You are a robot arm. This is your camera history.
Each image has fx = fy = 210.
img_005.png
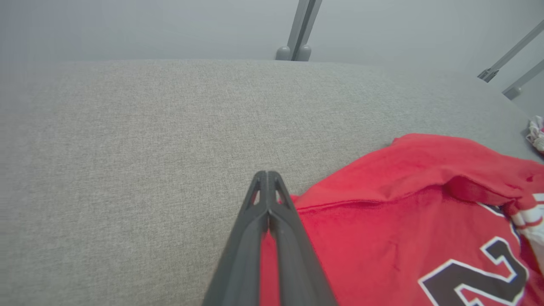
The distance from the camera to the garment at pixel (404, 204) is sixteen centimetres.
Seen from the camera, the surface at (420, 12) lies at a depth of sixty centimetres.
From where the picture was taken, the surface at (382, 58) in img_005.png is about seventy-two centimetres away.
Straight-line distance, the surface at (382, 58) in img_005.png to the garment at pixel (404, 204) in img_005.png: seventy-five centimetres.
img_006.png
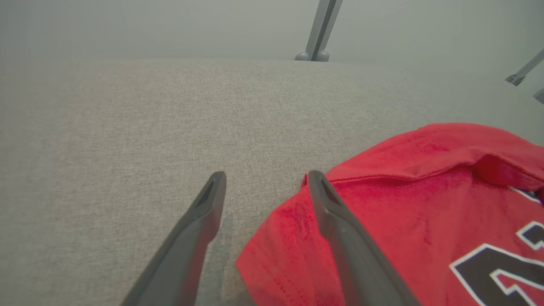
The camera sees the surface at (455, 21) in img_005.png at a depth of sixty-six centimetres.
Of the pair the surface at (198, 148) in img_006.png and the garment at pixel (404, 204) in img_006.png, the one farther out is the surface at (198, 148) in img_006.png.
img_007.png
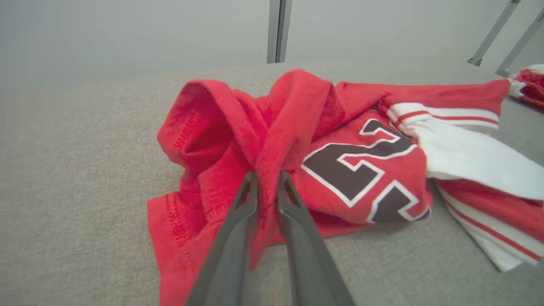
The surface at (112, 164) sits seventeen centimetres from the camera.
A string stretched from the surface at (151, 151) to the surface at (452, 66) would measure fifty-seven centimetres.
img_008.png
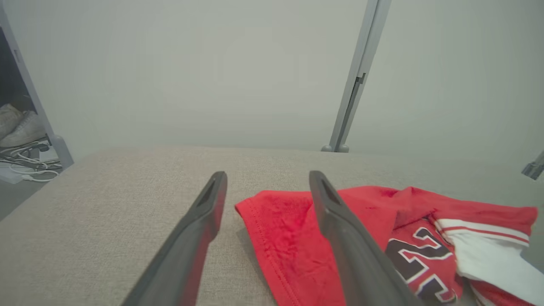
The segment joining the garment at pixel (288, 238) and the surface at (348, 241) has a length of sixteen centimetres.
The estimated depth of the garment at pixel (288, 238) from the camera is twenty-two centimetres.
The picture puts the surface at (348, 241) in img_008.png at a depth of seven centimetres.
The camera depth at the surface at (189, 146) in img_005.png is nineteen centimetres.
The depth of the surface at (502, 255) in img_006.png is thirteen centimetres.
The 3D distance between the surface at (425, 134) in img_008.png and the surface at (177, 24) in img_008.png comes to ninety-three centimetres.
